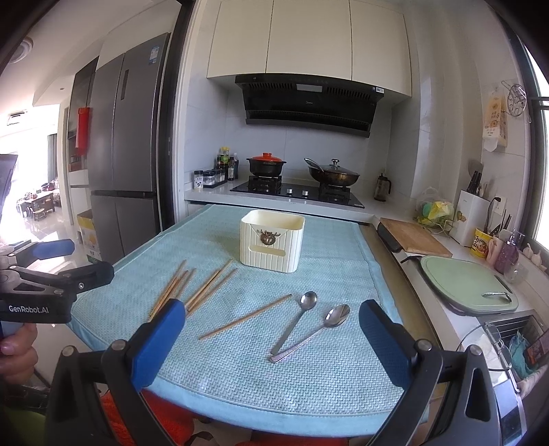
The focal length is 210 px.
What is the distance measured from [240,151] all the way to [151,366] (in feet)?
5.40

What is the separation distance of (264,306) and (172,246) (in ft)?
1.29

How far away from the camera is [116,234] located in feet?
4.28

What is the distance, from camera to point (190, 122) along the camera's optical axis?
3.309ft

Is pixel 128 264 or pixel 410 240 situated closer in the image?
pixel 128 264

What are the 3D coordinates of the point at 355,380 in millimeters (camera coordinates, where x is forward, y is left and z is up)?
(268, -138, -236)

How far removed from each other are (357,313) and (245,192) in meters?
0.91

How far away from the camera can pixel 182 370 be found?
0.27 meters

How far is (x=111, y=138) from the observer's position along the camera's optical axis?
1021mm

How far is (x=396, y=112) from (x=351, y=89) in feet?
1.51

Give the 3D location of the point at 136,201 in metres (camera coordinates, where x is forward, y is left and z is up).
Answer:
(1.143, 0.869, 0.230)

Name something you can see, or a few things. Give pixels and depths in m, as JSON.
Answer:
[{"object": "light blue mat", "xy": [326, 370], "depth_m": 0.293}, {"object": "cream ribbed utensil holder", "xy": [272, 240], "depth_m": 0.533}]

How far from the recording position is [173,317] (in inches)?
3.91

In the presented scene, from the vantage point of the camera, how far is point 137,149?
39.83 inches

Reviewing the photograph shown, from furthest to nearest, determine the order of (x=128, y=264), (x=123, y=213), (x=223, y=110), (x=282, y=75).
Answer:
(x=223, y=110)
(x=123, y=213)
(x=282, y=75)
(x=128, y=264)

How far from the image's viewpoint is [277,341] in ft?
1.15

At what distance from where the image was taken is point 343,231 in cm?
88.0

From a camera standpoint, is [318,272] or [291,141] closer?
[318,272]
